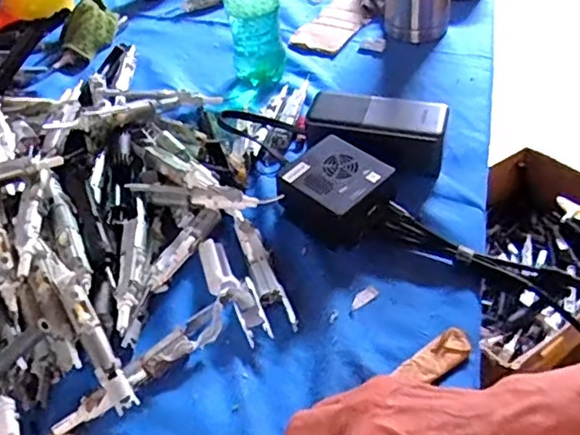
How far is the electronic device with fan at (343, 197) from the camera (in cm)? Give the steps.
Edge pixels: (286, 164), (368, 227)
Physical span ≈ 9.0 cm
Apparent span = sqrt((368 - 286)^2 + (227 - 164)^2) = 103 px
Focal length ≈ 600 px
Distance = focal length * physical span / apparent span = 600 * 9.0 / 103 = 52.4 cm
